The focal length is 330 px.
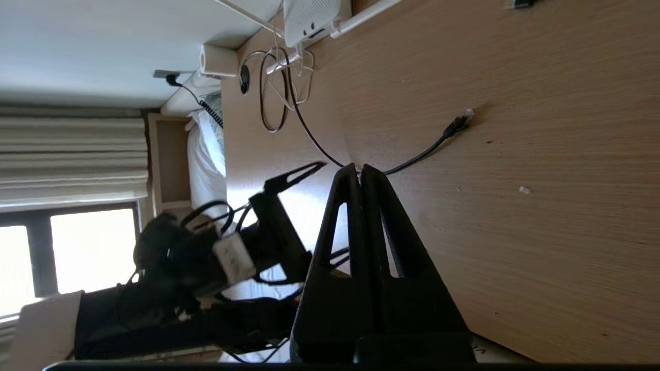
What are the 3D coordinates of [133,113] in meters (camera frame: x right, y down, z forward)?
(-1.159, -0.431, 1.990)

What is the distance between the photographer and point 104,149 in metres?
1.977

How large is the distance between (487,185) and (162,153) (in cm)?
208.3

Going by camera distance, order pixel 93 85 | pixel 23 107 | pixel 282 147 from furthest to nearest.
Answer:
1. pixel 23 107
2. pixel 93 85
3. pixel 282 147

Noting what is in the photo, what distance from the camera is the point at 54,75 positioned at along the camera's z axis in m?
1.275

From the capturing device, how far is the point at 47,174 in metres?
1.891

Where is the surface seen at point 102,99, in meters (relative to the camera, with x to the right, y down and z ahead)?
(-1.156, -0.442, 1.713)

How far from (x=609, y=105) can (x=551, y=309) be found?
0.195 meters

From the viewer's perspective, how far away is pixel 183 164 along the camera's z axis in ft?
7.020

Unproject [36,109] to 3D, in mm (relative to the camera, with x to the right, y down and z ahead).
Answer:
(-1552, -409, 1787)

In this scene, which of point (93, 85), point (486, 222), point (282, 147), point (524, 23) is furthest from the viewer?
point (93, 85)

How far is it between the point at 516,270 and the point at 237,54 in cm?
98.3

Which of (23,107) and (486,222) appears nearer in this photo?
(486,222)

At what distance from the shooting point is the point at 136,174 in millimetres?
2094

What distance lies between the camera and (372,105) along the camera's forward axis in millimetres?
522

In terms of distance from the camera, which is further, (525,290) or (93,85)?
(93,85)

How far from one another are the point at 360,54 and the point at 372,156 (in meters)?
0.164

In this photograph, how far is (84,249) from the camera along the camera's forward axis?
2.178 metres

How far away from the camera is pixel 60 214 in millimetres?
2109

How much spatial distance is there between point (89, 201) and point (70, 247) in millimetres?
360

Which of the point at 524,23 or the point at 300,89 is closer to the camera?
the point at 524,23

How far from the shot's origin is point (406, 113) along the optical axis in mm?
464

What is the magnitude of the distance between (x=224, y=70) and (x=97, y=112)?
1311 mm
